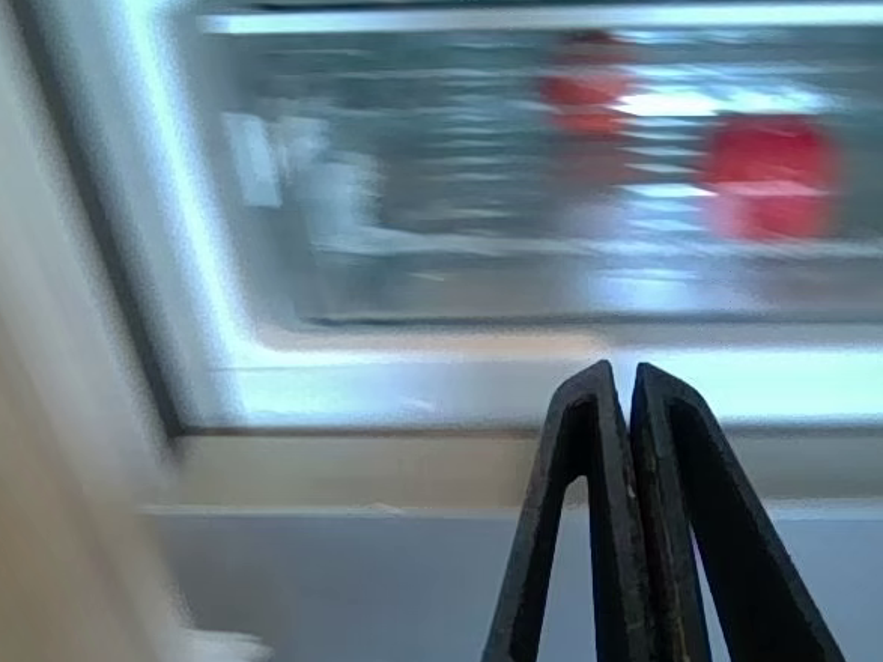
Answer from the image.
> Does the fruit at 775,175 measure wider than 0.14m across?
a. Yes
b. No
b
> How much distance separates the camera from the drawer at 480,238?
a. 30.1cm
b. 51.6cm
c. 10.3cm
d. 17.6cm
b
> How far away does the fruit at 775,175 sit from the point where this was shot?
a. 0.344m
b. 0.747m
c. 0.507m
c
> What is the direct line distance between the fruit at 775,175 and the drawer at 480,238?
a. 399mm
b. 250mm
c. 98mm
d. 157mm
d
